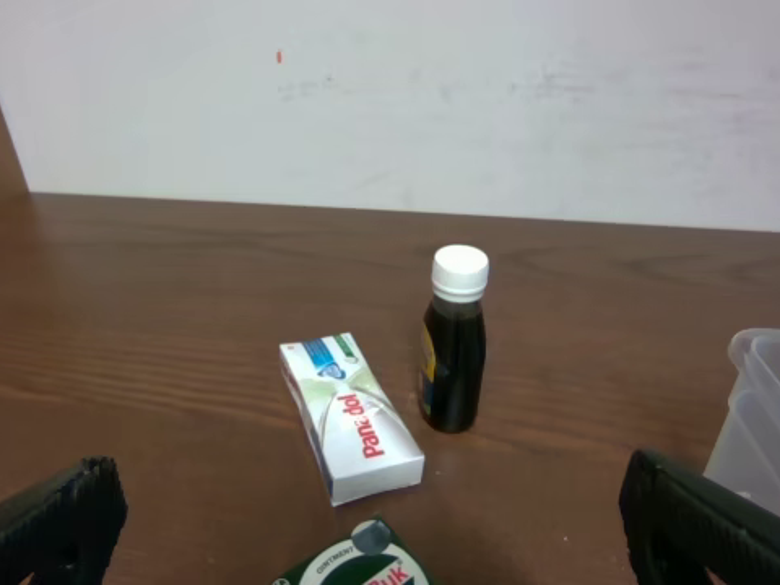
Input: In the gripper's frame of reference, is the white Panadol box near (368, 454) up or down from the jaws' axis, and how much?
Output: Shift 12.3 cm down.
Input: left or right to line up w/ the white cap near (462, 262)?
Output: My answer: right.
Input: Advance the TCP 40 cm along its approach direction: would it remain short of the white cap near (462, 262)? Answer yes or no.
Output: no
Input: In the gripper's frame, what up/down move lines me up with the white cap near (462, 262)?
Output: Move the gripper 3.5 cm down.
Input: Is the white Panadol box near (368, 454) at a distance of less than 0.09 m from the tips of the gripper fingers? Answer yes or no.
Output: no
